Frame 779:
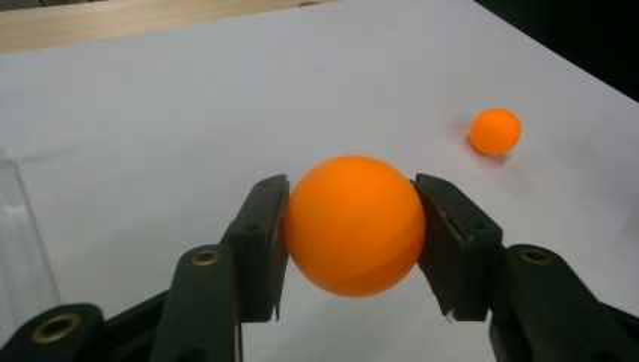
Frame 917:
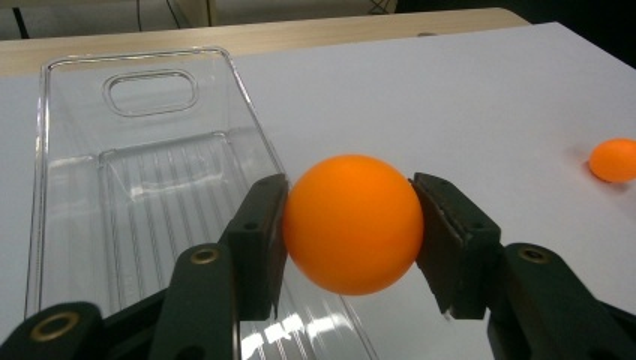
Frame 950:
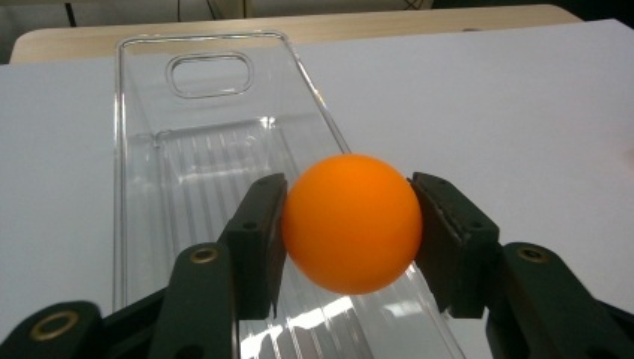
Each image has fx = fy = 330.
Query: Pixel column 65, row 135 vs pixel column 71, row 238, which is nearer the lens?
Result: pixel column 71, row 238
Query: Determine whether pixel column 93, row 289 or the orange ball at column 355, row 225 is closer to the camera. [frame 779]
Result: orange ball at column 355, row 225
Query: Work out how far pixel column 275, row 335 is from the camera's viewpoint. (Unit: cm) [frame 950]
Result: 17.0
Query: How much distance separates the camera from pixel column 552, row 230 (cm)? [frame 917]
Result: 25.6
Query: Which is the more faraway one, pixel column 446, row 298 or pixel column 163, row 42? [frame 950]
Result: pixel column 163, row 42
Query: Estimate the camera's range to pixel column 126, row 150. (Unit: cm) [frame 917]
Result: 23.7
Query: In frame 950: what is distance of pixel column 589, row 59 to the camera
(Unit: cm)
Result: 41.4
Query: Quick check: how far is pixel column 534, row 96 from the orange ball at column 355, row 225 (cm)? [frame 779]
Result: 39.8
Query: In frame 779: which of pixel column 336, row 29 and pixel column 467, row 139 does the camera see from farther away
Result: pixel column 336, row 29
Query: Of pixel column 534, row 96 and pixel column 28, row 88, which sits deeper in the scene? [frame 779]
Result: pixel column 534, row 96
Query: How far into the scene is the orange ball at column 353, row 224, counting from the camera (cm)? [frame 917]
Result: 6.8
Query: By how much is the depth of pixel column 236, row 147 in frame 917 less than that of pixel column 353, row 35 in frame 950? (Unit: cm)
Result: 15.2
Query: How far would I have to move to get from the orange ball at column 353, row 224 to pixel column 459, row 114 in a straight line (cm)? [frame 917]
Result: 30.8
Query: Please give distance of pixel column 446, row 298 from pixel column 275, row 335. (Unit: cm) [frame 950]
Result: 12.3
